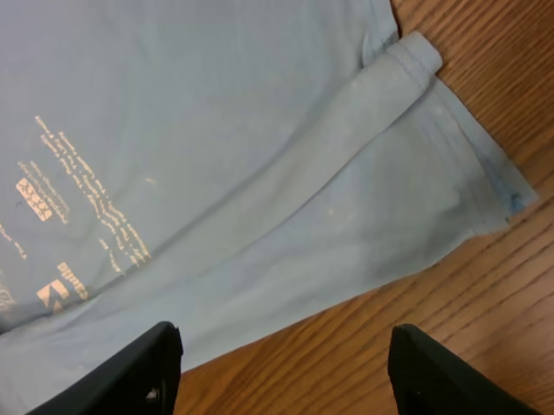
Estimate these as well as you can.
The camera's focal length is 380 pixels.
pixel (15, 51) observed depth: 11.4 inches
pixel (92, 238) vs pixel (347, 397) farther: pixel (92, 238)
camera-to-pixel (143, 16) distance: 9.5 inches
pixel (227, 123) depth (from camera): 9.6 inches
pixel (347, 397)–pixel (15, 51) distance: 14.3 inches
